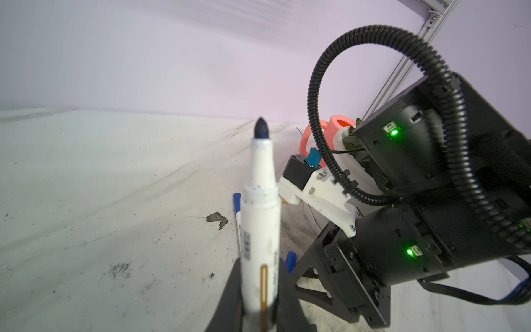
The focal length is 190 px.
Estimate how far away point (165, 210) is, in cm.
26.7
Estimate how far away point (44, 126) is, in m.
0.307
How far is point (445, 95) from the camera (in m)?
0.088
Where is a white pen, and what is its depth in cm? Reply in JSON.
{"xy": [260, 198], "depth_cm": 5.4}
